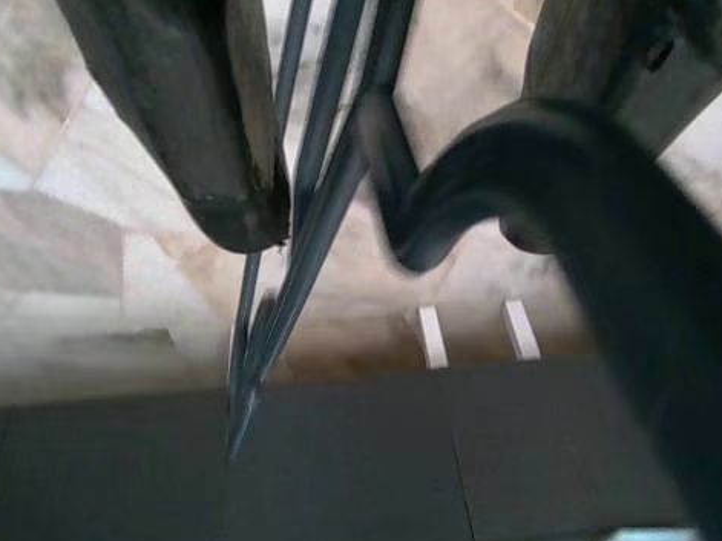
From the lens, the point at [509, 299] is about 131.2cm away.
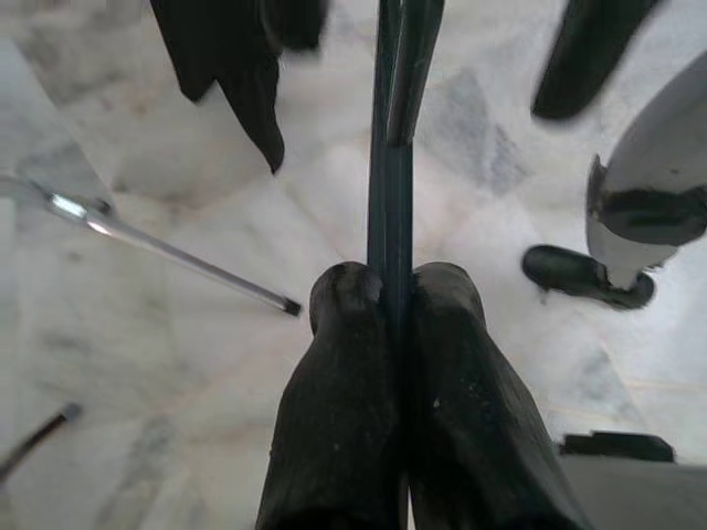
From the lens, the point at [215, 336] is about 77.8cm away.
